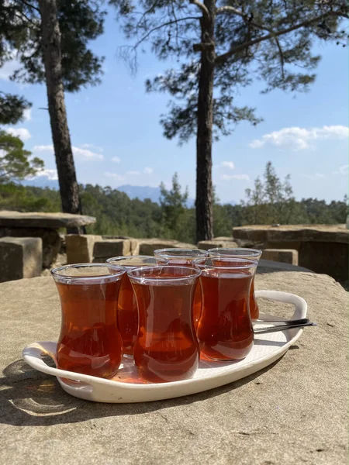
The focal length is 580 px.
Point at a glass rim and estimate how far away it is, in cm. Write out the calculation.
Position in the image: (164, 278)
Edge pixels: (127, 273), (200, 273)
Apparent size = 200 - 127 = 73 px
Actual size ≈ 6.6 cm
Distance from the camera = focal length × actual size / apparent size = 580 × 6.6 / 73 = 52.4 cm
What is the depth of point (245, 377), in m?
0.544
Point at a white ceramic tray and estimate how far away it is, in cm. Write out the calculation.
Position in the image: (176, 388)
Edge pixels: (27, 363), (299, 335)
Apparent size = √((299 - 27)² + (363 - 335)²) = 273 px
Actual size ≈ 24.2 cm
Distance from the camera = focal length × actual size / apparent size = 580 × 24.2 / 273 = 51.4 cm
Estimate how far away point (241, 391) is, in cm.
51.8
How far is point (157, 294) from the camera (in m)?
0.504
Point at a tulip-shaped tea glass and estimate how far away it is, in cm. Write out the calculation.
Position in the image: (89, 318)
Edge pixels: (87, 263), (91, 374)
Apparent size = √((91 - 87)² + (374 - 263)²) = 111 px
Actual size ≈ 9.8 cm
Distance from the camera = focal length × actual size / apparent size = 580 × 9.8 / 111 = 51.2 cm
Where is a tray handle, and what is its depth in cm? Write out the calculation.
Position in the image: (41, 366)
Edge pixels: (25, 348), (92, 384)
Apparent size = √((92 - 25)² + (384 - 348)²) = 76 px
Actual size ≈ 7.0 cm
Distance from the camera = focal length × actual size / apparent size = 580 × 7.0 / 76 = 53.4 cm
